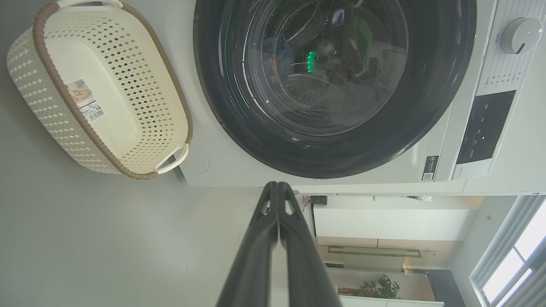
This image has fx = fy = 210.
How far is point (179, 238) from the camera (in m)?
0.614
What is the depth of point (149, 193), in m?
0.521
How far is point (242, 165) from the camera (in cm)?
52.5
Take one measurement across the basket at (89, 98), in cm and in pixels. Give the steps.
Actual size ≈ 23.5 cm
Opposite edges: (45, 126), (164, 53)
Size in the image = √((164 - 45)² + (126 - 53)²) = 140 px
